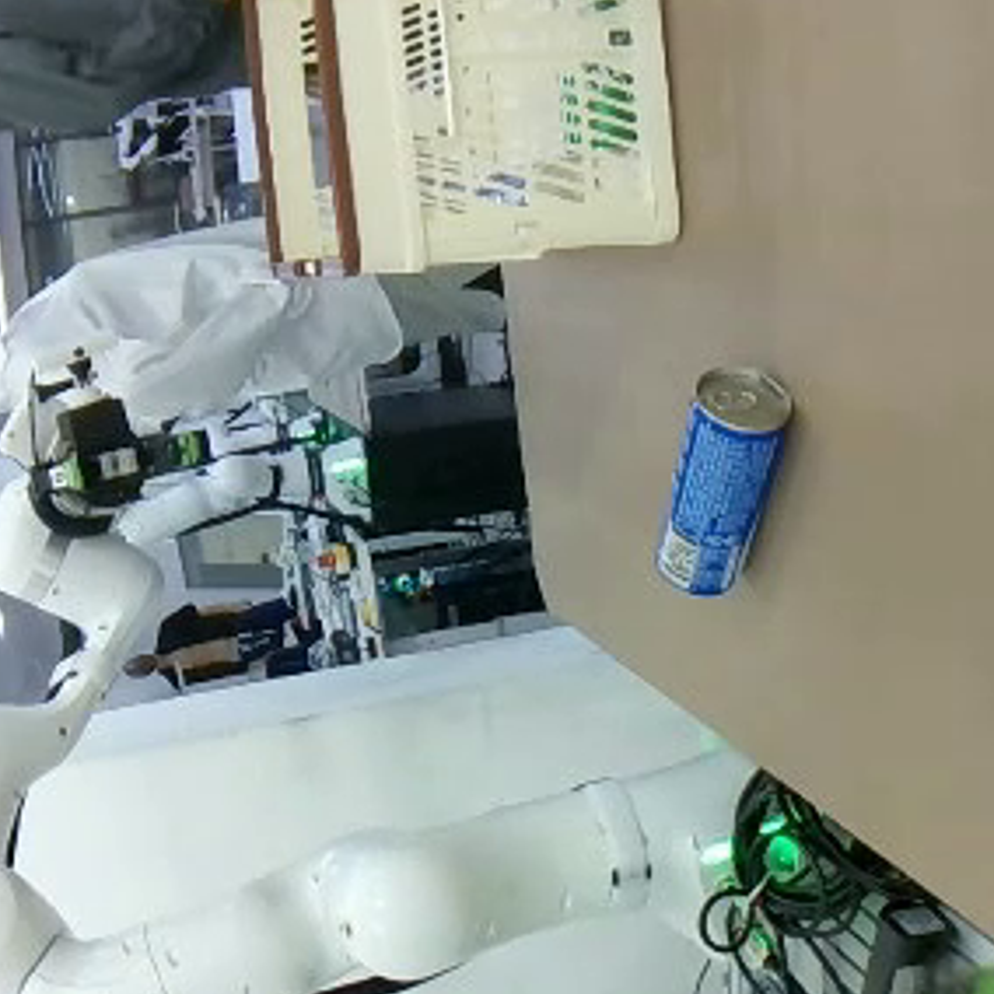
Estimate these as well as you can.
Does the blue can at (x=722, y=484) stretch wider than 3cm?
yes
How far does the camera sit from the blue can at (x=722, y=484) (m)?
0.661m
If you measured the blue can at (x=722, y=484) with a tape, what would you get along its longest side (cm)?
13.5cm
